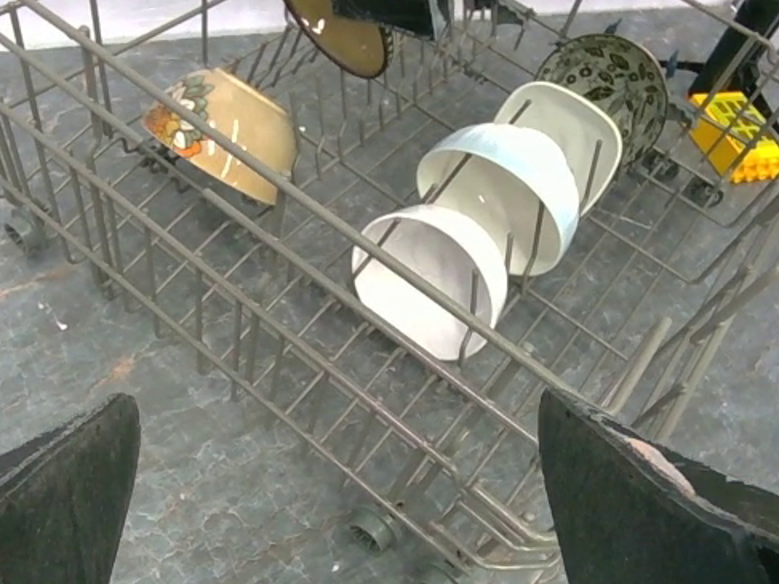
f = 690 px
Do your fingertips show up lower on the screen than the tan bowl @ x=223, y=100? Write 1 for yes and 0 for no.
1
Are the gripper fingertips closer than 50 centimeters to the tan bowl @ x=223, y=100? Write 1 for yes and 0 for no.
1
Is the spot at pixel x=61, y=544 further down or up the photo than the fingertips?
down
